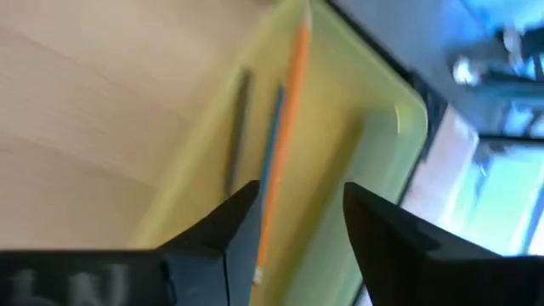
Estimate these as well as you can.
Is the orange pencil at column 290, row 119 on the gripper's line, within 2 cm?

Yes.

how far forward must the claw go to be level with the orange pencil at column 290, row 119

108 mm in the pointing direction.

